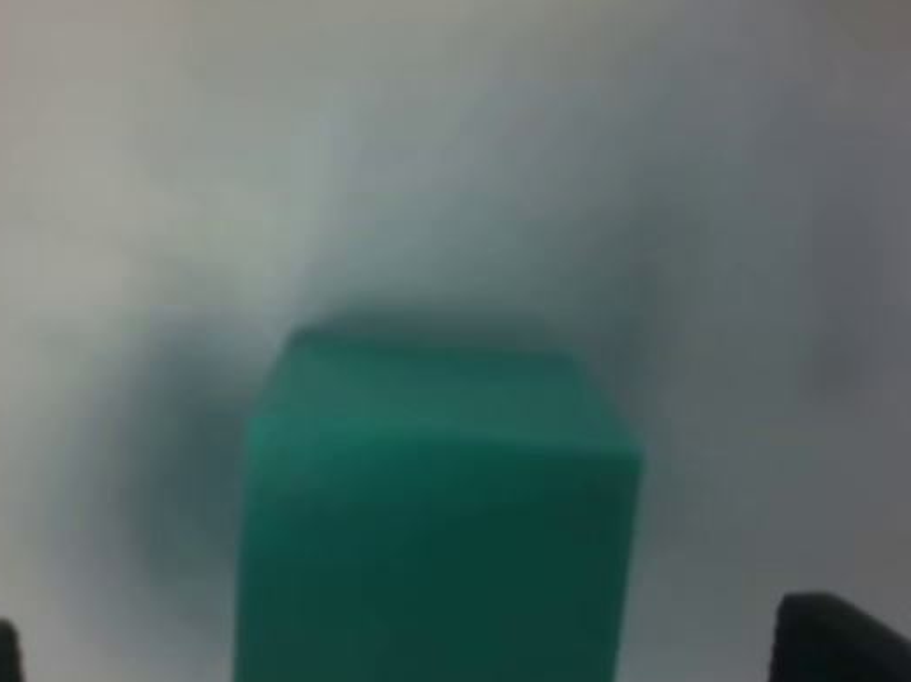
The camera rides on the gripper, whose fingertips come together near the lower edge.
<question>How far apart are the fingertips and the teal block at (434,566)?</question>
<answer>Distance is 0.7in.</answer>
